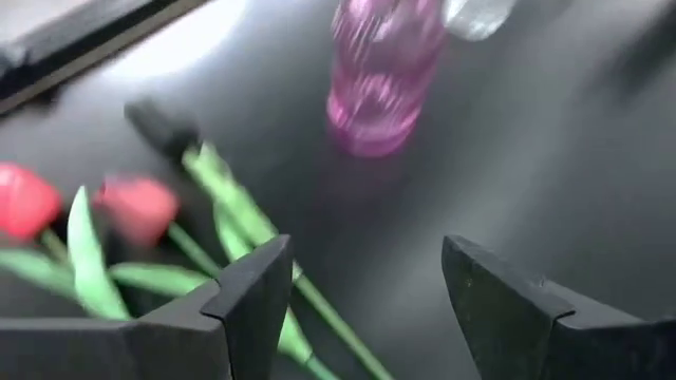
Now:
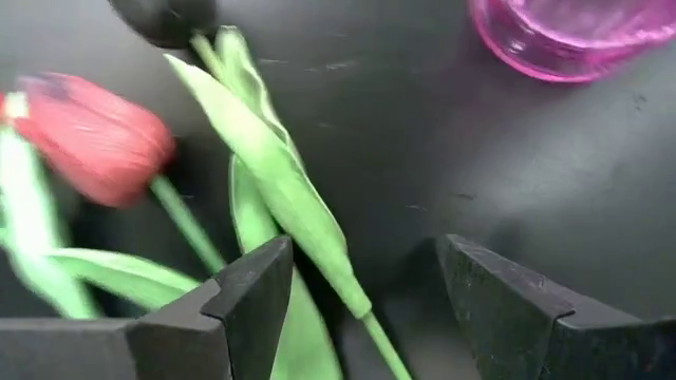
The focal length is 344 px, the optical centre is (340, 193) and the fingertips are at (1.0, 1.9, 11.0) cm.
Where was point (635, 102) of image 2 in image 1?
[422, 159]
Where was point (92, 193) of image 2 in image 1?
[136, 233]
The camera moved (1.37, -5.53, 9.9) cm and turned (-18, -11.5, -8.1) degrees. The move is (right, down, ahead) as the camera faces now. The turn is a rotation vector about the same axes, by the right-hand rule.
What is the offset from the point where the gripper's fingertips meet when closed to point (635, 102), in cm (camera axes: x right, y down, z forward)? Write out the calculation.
In image 1: (422, 159)
Lens distortion: small
With the camera's turn undone = (422, 159) rotated by (18, 11.5, 8.1) degrees = (524, 55)
Disparity in x = 524 - 635 = -111 px
Pixels from centre = 524 - 340 = 184 px
Depth = (focal length * move right - pixels from centre * move ahead) / disparity = (344 * 1.37 - 184 * 9.9) / (-111) = (471.28 - 1821.6) / (-111) = -1350.32 / (-111) = 12.2 cm
Right of the camera ~ 10.6 cm
Down from the camera ~ -3.3 cm
From the fingertips = (right, down, depth) - fingertips = (10.6, -3.3, 12.2) - (1.0, 1.9, 11.0) = (9.6, -5.2, 1.2) cm
Would closing now pinch that exact spot? no
